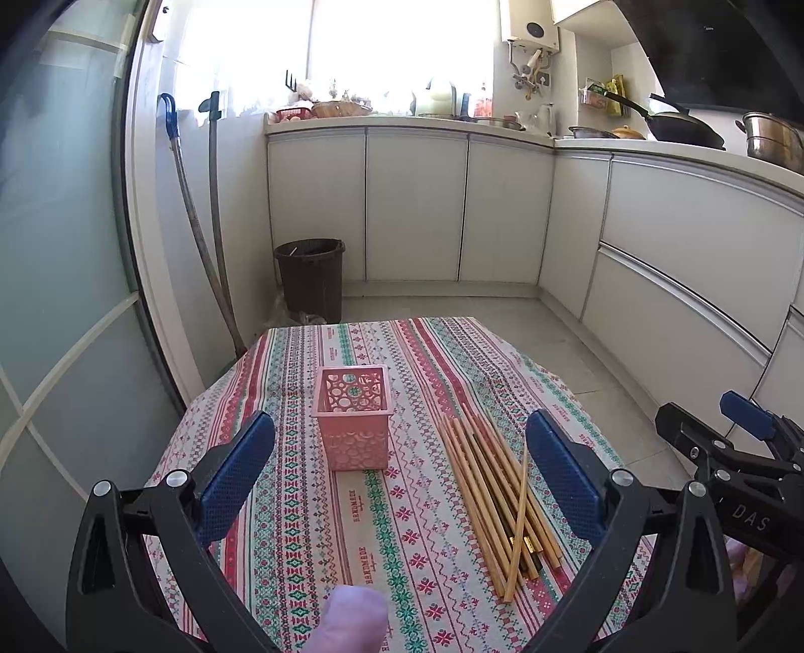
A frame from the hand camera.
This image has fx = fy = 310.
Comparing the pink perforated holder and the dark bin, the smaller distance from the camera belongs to the pink perforated holder.
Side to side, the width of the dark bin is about 220 mm.
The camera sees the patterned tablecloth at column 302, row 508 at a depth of 277 mm.
